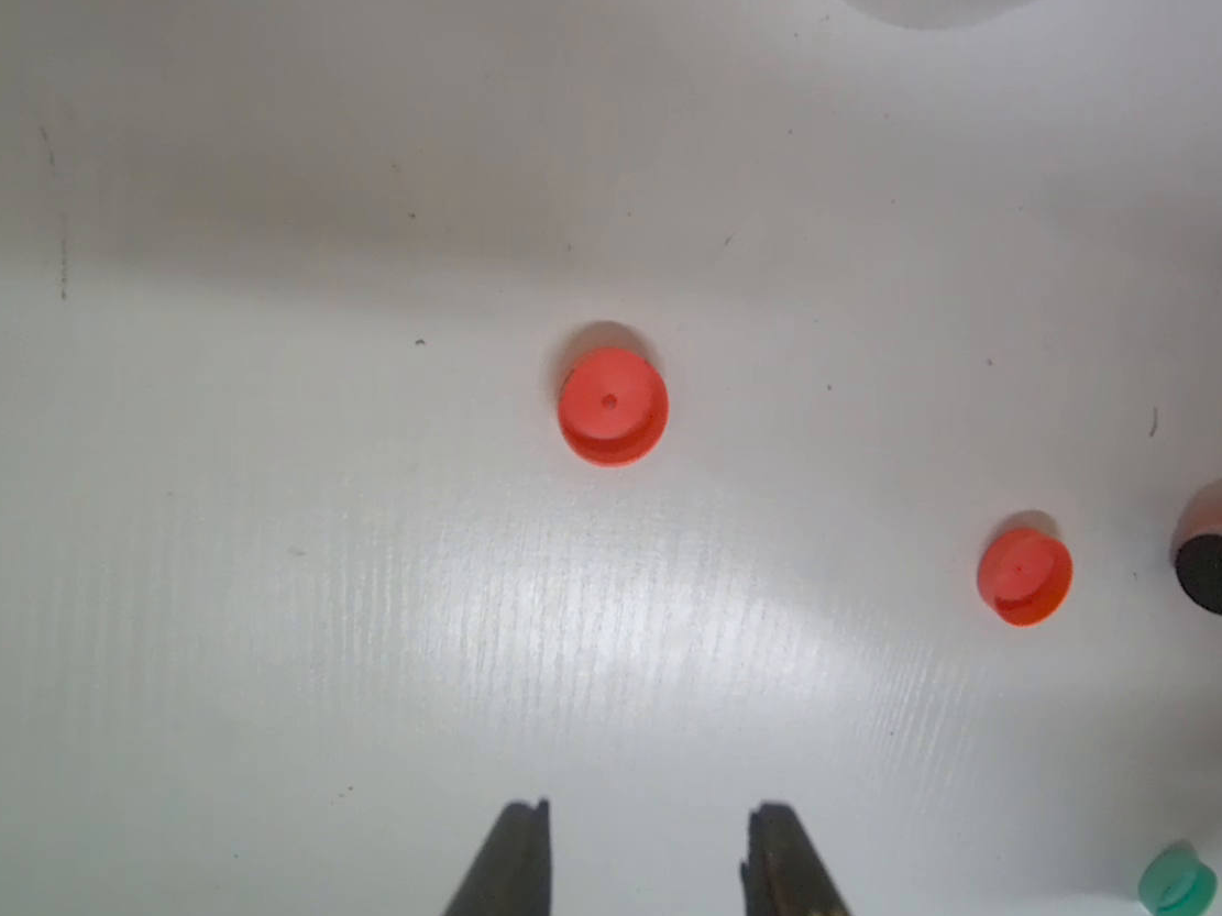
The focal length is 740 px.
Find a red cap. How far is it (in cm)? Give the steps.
Location: (613, 397)
Edge pixels: (613, 348), (613, 465)
Apparent size = 465 - 348 = 117 px
Real size ≈ 2.6 cm
Depth = focal length · real size / apparent size = 740 · 2.6 / 117 = 16.4 cm
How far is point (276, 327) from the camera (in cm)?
15.9
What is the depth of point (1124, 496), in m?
0.221
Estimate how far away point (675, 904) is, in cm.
22.2
